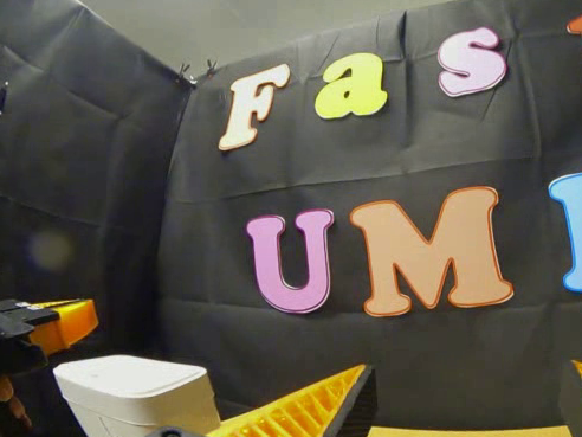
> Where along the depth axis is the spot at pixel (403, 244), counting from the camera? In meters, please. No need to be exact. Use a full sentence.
The estimated depth of the spot at pixel (403, 244) from the camera is 0.87 meters.
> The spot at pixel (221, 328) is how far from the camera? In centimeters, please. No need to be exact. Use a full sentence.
The z-distance from the camera to the spot at pixel (221, 328) is 118 centimeters.
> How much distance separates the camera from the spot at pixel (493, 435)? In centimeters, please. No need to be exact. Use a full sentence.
From the viewpoint of this photo, the spot at pixel (493, 435) is 62 centimeters away.
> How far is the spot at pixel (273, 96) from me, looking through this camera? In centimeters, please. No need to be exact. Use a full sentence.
The z-distance from the camera to the spot at pixel (273, 96) is 131 centimeters.
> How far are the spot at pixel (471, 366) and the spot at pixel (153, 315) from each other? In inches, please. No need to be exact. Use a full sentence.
The actual distance between the spot at pixel (471, 366) and the spot at pixel (153, 315) is close to 45 inches.
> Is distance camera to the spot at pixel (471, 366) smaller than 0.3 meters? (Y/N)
N
